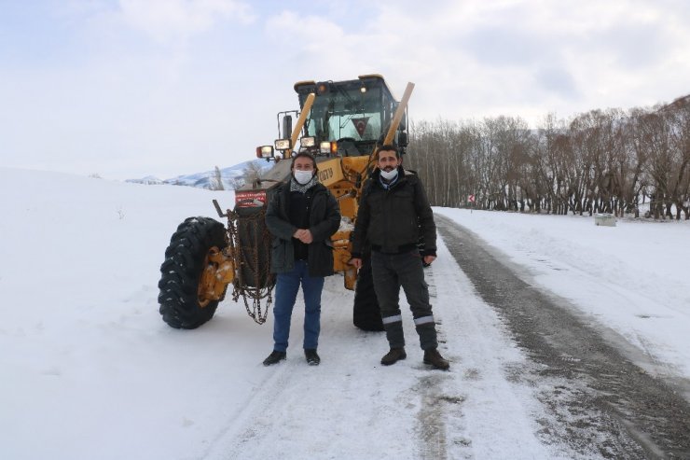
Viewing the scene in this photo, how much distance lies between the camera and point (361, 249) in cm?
409

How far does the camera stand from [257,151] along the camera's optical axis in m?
6.14

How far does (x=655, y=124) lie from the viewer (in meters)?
30.1

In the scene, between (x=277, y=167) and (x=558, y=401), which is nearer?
(x=558, y=401)

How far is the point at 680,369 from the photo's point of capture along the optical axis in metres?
3.57

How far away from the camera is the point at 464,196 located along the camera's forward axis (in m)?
57.4

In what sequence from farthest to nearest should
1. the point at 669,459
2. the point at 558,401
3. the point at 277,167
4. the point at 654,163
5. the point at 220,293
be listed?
the point at 654,163
the point at 277,167
the point at 220,293
the point at 558,401
the point at 669,459

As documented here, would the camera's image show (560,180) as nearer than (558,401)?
No

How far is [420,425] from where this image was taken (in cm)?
278

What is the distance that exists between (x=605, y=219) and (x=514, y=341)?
814 inches

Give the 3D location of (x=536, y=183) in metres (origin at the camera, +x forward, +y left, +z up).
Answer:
(44.31, -18.28, 4.45)

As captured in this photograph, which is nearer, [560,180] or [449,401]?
[449,401]

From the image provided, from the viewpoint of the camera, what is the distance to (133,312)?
193 inches

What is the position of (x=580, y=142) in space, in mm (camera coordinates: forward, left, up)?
(37500, -19009, 7077)

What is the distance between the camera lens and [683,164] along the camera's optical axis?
91.7ft

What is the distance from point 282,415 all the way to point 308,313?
111 cm

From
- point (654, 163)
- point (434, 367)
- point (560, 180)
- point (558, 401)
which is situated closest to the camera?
point (558, 401)

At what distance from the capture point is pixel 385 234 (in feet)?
12.5

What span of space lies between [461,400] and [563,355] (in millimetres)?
1361

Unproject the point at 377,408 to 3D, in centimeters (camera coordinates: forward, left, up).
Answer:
(301, -21, -115)

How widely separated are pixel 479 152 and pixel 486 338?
55.9m

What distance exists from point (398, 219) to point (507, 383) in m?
1.47

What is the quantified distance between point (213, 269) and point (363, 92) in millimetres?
3973
